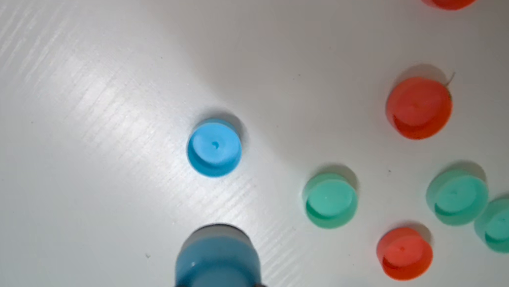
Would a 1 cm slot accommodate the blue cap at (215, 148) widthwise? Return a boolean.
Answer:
false
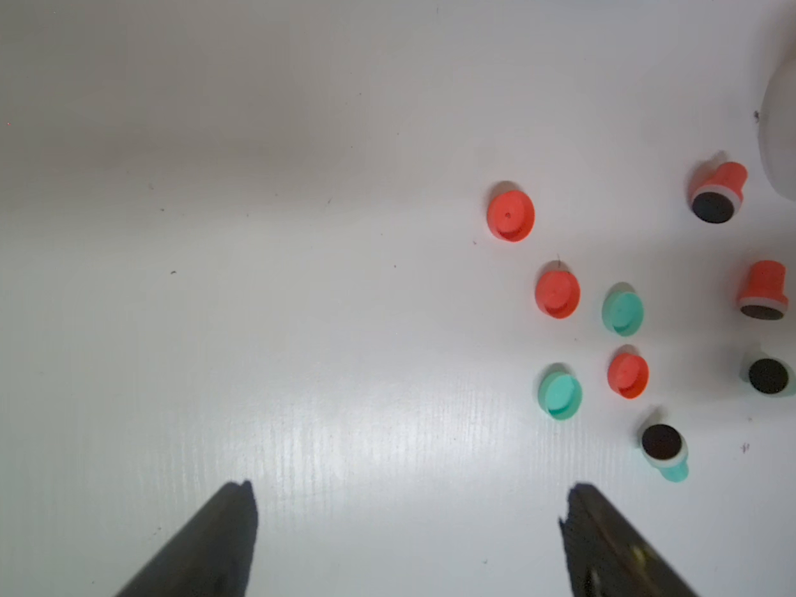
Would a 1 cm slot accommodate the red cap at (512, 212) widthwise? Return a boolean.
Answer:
false
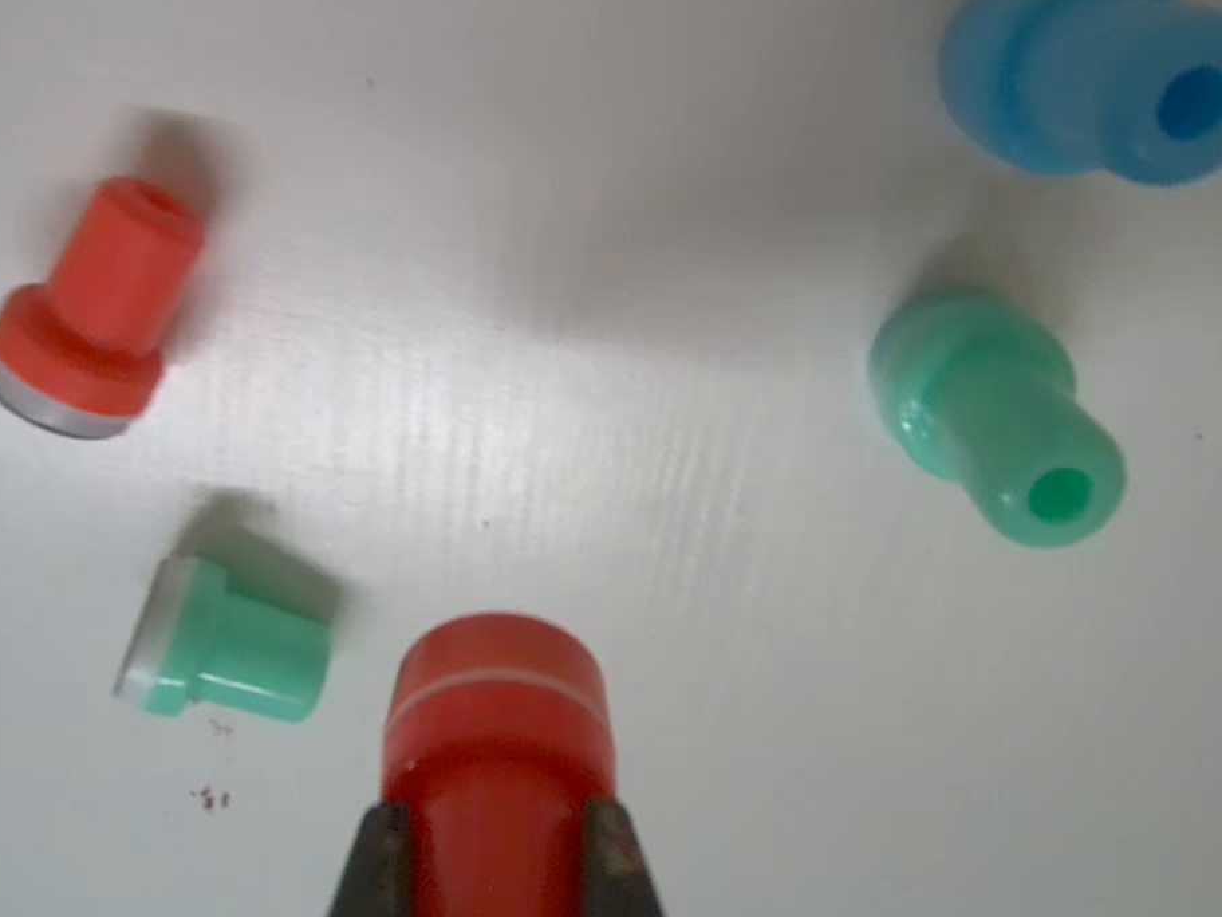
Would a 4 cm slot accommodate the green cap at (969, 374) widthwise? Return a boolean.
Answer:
true
